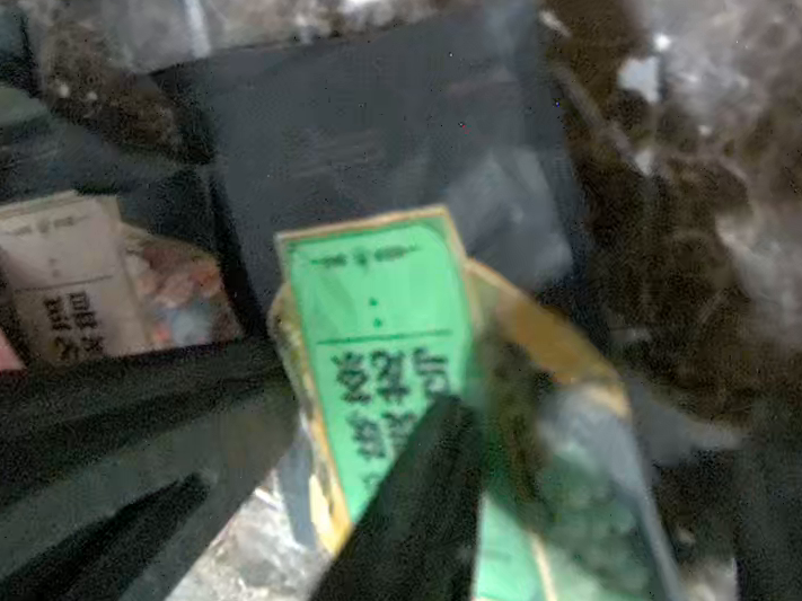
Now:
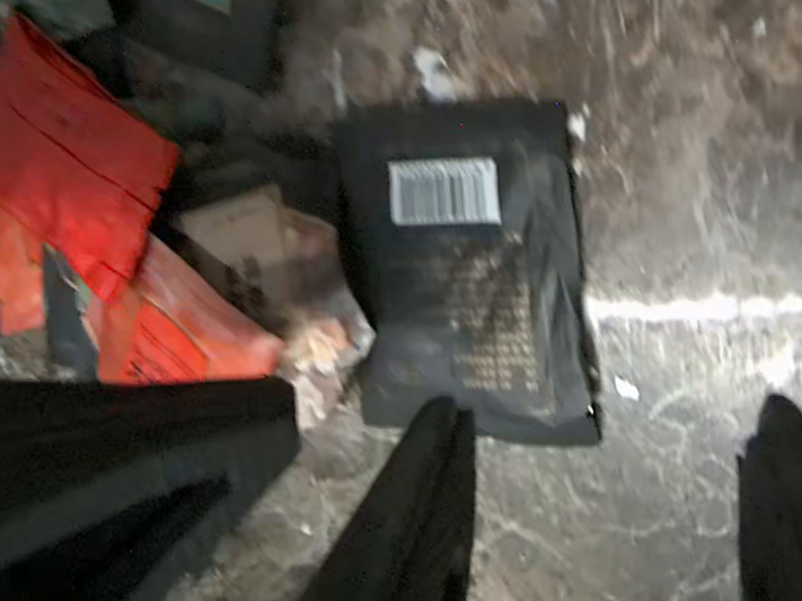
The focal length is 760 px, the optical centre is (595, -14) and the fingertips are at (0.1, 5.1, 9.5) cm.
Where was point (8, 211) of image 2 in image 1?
out of view
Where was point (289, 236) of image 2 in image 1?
[134, 269]
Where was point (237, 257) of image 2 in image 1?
[61, 290]
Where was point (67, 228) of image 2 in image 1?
out of view
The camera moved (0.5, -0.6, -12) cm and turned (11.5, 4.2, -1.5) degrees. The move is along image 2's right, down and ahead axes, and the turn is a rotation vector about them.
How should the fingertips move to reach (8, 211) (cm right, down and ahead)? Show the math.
Match in image 1: out of view, so can't triangulate
Depth by eye ≈ 25.4 cm
Right of the camera ≈ -19.7 cm
Down from the camera ≈ 7.0 cm
Offset = (right, down, depth) - fingertips = (-19.7, 7.0, 25.4) - (0.1, 5.1, 9.5) = (-19.8, 1.9, 15.9) cm
Between the fingers? no
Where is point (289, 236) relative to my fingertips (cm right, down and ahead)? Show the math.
Match in image 1: (134, 269)
Lens distortion: small
Without the rotation = (134, 269) rotated by (-11.5, -4.2, 1.5) degrees = (-12, 466)
Shift in x = -12 - 289 = -301 px
Pixels from centre = -12 - 595 = -607 px
Depth = (focal length × move right - pixels from centre × move ahead) / shift = (760 × 0.5 - (-607) × (-12)) / (-301) = (380 - 7284) / (-301) = -6904 / (-301) = 22.9 cm
Right of the camera ≈ -9.3 cm
Down from the camera ≈ 7.0 cm
Offset = (right, down, depth) - fingertips = (-9.3, 7.0, 22.9) - (0.1, 5.1, 9.5) = (-9.4, 1.9, 13.4) cm
Between the fingers? no
